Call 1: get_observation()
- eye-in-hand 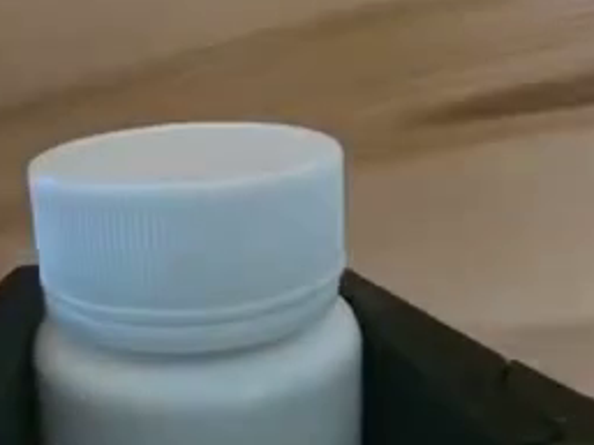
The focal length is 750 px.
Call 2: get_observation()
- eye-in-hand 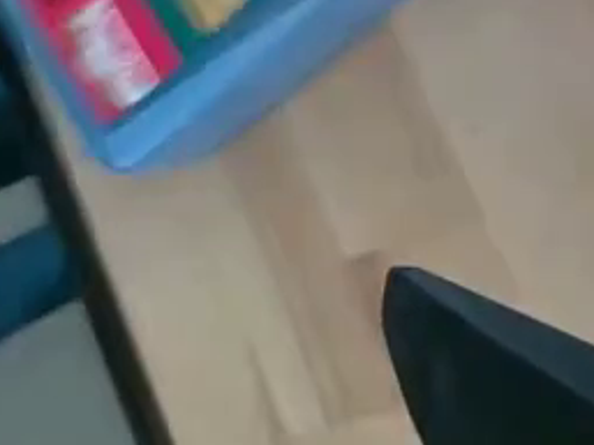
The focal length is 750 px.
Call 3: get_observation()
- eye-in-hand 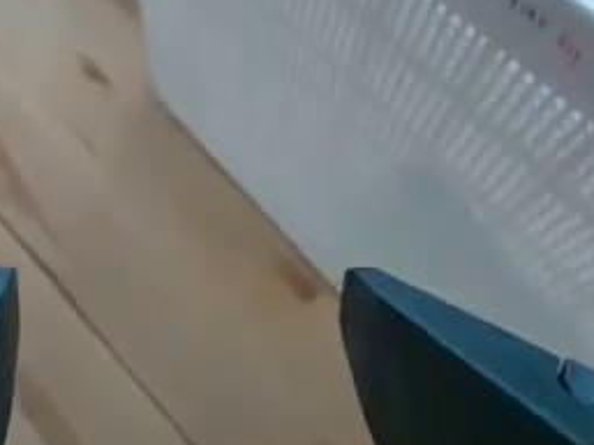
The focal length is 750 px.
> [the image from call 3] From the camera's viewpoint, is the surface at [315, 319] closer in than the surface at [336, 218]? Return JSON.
{"answer": false}
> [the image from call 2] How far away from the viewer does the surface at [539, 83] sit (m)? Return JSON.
{"answer_m": 0.197}
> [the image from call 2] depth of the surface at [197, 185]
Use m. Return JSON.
{"answer_m": 0.254}
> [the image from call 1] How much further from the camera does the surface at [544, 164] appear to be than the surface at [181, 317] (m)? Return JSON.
{"answer_m": 0.058}
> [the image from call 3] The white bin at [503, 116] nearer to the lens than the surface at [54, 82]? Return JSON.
{"answer": true}
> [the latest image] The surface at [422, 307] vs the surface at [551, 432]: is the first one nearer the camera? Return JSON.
{"answer": false}
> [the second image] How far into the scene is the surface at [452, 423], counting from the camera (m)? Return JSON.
{"answer_m": 0.097}
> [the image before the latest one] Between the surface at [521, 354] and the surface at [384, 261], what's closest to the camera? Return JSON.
{"answer": "surface at [521, 354]"}
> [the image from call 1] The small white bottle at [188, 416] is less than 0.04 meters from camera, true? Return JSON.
{"answer": false}
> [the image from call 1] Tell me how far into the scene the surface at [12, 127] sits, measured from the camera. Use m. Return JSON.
{"answer_m": 0.131}
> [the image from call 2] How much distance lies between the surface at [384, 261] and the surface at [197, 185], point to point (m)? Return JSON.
{"answer_m": 0.068}
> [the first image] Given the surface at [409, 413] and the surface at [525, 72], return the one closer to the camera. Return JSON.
{"answer": "surface at [409, 413]"}
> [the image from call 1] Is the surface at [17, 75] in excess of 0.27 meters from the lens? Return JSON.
{"answer": false}
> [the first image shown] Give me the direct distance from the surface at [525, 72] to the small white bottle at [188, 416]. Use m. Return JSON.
{"answer_m": 0.082}
